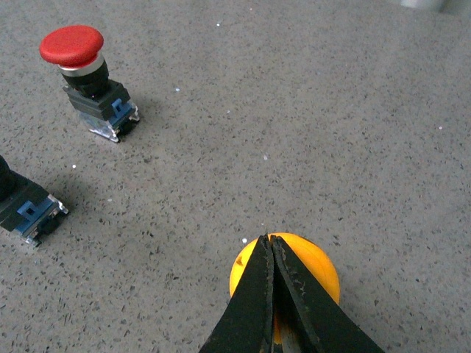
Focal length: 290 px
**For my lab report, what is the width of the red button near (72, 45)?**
1.4 inches

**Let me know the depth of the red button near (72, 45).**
7.0 inches

